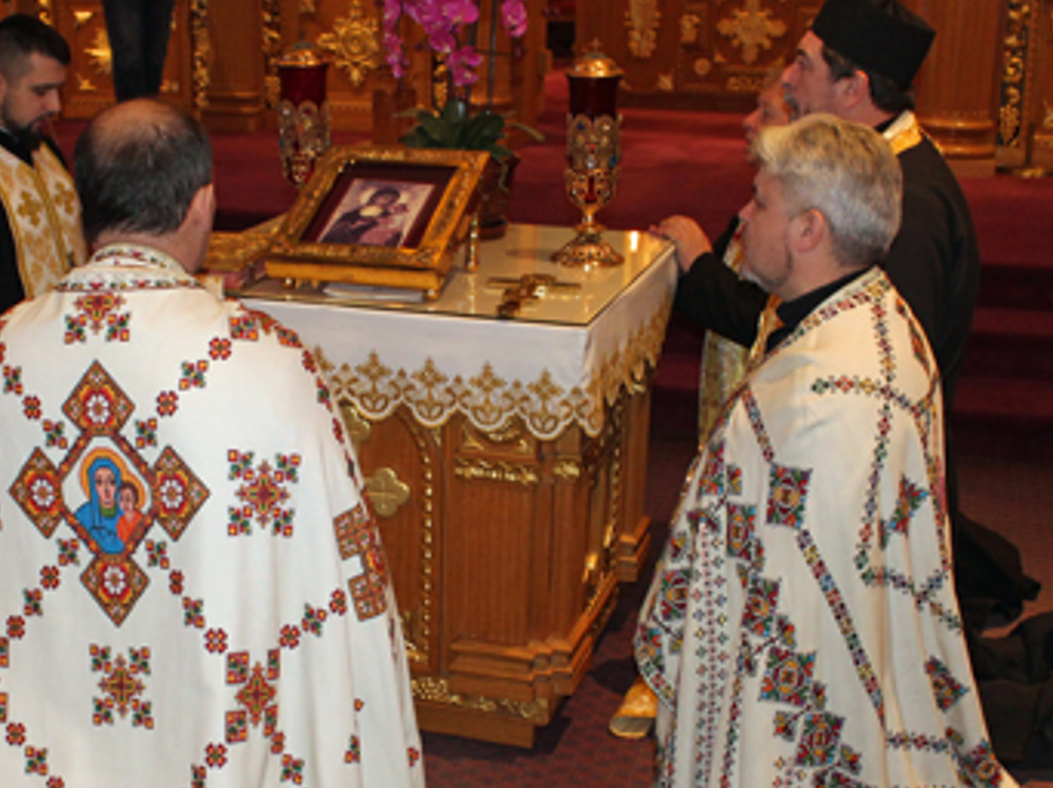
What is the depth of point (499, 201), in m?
4.47
